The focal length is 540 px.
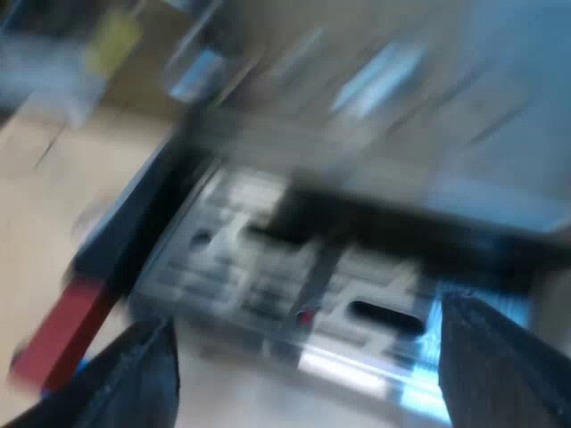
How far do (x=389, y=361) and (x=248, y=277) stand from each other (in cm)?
12.5

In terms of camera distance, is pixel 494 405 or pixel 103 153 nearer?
pixel 494 405

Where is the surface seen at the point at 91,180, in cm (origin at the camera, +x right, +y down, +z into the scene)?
(-22.5, -4.8, 61.0)

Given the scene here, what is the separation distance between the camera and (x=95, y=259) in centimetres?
27.6

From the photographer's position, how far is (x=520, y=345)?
0.087 m

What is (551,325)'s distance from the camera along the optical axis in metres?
0.354

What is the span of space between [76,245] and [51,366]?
33.3cm

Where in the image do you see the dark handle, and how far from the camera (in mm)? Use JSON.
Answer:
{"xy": [134, 223], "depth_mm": 292}

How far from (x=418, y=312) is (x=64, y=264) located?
360 millimetres

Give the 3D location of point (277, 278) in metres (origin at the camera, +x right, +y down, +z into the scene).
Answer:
(-0.012, 0.042, 0.415)

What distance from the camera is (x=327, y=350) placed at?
0.373 metres

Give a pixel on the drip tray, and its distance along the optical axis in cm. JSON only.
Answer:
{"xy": [268, 276], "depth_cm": 41.7}

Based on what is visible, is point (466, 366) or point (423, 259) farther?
point (423, 259)

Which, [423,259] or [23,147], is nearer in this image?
[423,259]

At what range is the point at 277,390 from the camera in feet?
1.389

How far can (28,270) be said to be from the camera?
0.552 meters

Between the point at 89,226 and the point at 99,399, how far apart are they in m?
0.526

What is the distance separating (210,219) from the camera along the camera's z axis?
46.3 centimetres

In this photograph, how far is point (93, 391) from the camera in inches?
3.09
